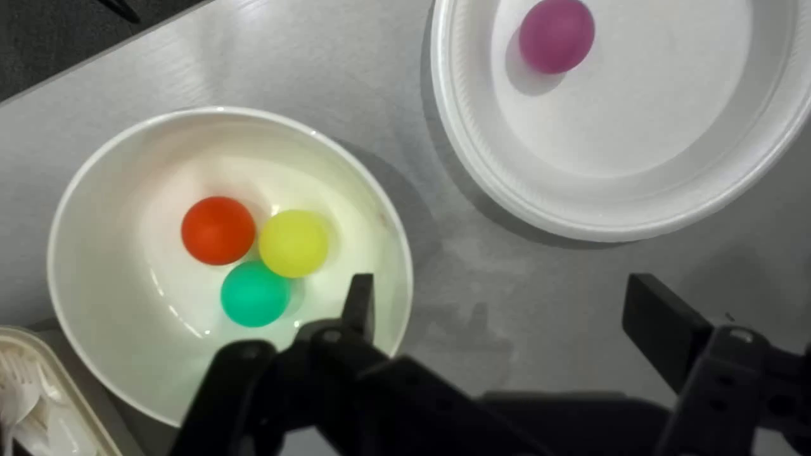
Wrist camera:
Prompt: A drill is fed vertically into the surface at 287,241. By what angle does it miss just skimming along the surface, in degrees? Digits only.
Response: 68

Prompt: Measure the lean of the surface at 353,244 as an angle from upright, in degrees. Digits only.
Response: 61

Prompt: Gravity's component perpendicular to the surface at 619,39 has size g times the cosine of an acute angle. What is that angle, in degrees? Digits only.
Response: 2

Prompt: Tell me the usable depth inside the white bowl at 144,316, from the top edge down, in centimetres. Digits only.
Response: 6

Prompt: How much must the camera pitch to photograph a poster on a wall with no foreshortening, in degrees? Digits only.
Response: 74

